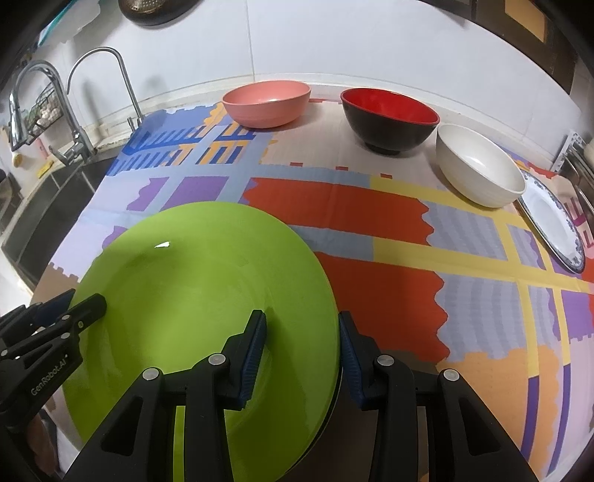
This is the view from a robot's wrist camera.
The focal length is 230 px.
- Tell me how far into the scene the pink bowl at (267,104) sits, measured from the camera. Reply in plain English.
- Somewhere near 22.5 cm.
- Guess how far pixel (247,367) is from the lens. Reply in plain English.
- About 7.6 cm.
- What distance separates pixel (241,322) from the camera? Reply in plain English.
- Estimated at 12.7 cm.
